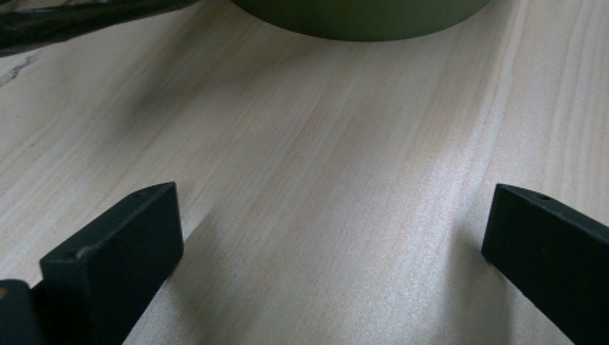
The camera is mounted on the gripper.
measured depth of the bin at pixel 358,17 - 13 cm
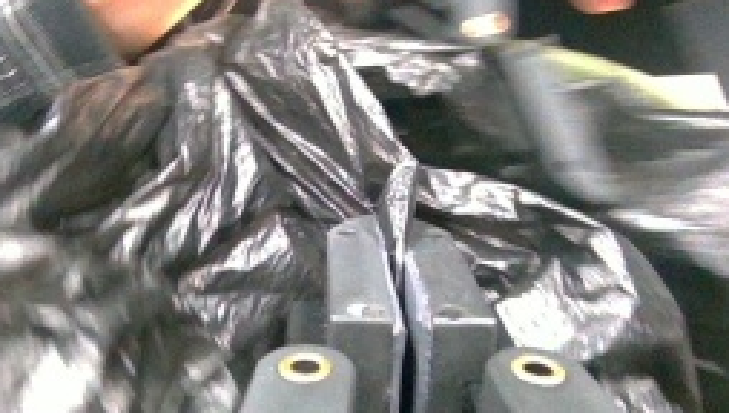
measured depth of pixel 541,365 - 8 cm
